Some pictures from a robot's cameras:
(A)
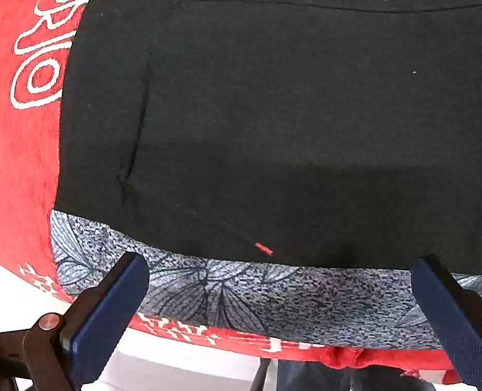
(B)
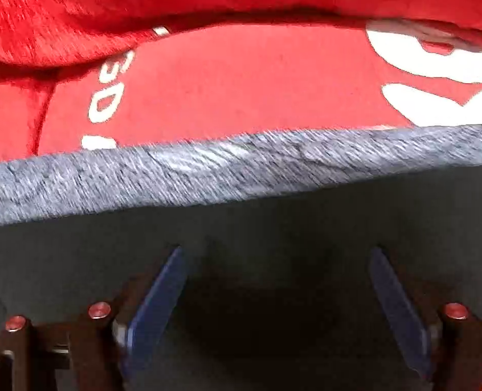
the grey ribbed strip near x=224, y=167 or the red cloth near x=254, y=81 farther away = the red cloth
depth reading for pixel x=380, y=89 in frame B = 0.171 m
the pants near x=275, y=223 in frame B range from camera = 0.151 m
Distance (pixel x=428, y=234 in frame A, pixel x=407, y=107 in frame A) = 0.062 m
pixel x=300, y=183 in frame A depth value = 0.138 m
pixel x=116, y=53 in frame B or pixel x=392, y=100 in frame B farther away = pixel x=116, y=53 in frame B
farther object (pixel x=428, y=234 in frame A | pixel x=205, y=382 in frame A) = pixel x=205, y=382 in frame A
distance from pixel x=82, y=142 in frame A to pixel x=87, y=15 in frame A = 0.090 m
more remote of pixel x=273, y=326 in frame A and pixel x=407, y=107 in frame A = pixel x=273, y=326 in frame A
